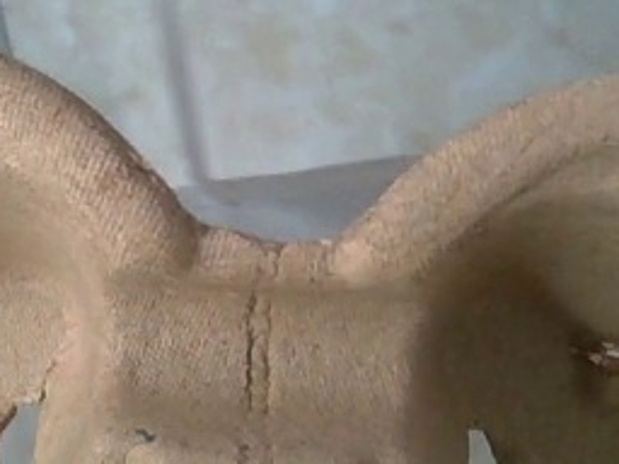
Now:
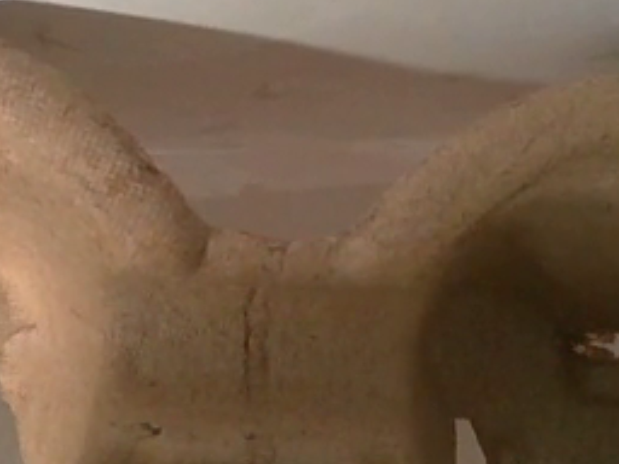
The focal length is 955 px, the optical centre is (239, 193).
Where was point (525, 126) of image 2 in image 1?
moved
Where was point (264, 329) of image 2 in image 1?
moved
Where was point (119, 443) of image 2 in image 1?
moved
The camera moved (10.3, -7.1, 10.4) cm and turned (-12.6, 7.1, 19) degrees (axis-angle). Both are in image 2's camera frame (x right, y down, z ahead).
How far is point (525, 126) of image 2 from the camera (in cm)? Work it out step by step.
Match in image 1: it moved, so can't triangulate
Depth ~ 8.6 cm
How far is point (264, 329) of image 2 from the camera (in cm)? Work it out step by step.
Match in image 1: it moved, so can't triangulate
Depth ~ 8.8 cm
